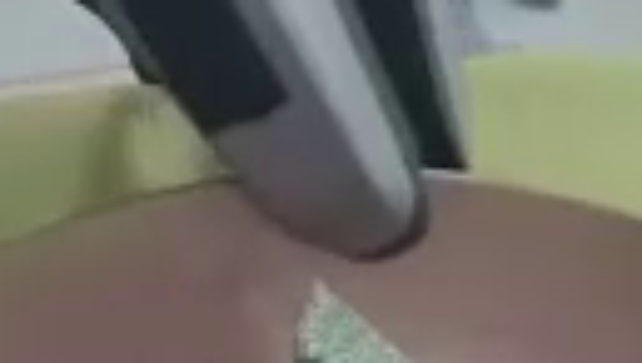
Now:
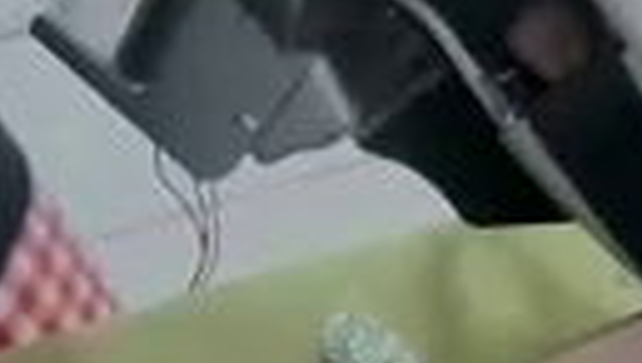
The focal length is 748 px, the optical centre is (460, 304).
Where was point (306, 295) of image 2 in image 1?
out of view
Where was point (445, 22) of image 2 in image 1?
out of view
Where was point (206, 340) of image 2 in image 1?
out of view
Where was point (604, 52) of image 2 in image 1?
out of view
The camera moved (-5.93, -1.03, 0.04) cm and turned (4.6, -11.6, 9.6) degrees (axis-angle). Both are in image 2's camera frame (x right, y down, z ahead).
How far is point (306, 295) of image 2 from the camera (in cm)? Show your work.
Match in image 1: out of view, so can't triangulate
Depth: about 21.5 cm
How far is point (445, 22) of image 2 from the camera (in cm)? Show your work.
Match in image 1: out of view, so can't triangulate
Depth: about 12.6 cm
